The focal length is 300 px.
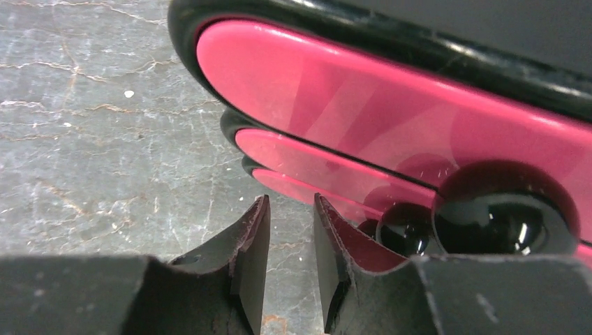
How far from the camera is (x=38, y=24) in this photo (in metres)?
0.278

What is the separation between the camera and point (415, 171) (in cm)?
9.5

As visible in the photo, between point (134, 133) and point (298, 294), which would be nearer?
point (298, 294)

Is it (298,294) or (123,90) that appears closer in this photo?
(298,294)

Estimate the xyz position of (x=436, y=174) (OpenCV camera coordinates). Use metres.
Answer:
(0.044, 0.002, 0.092)

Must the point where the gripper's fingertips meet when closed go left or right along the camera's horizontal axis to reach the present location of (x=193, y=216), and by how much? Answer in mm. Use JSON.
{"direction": "left", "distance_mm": 74}

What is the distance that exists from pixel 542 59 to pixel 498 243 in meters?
0.040

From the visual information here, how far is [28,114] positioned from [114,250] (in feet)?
0.472

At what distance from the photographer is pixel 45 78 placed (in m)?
0.262

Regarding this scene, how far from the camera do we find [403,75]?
0.204ft

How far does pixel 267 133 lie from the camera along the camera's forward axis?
11.9cm

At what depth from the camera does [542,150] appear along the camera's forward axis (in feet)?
0.215

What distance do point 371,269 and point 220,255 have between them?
0.125ft

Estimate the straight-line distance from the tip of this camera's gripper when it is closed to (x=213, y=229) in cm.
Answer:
10.0

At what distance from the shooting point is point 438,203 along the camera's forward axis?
0.077 metres

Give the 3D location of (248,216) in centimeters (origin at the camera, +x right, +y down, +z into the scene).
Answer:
(-1.7, 1.8, 11.4)

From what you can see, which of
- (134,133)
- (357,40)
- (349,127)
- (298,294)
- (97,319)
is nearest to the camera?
(97,319)

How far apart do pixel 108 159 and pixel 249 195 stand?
0.118 m

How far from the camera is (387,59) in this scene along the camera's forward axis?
62 mm

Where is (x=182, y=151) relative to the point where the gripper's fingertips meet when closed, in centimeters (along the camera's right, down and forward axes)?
(-8.8, -3.1, 9.3)

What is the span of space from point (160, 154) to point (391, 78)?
0.219 meters

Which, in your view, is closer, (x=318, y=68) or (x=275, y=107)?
(x=318, y=68)

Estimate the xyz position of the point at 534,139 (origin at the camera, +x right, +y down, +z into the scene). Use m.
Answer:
(0.051, -0.006, 0.064)

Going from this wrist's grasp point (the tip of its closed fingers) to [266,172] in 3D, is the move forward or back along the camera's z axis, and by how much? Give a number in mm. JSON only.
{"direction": "forward", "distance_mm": 31}

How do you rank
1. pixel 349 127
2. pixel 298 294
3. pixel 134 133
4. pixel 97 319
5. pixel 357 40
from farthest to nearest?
pixel 134 133, pixel 298 294, pixel 349 127, pixel 357 40, pixel 97 319

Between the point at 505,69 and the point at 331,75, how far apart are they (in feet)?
0.111

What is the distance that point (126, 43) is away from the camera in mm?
272
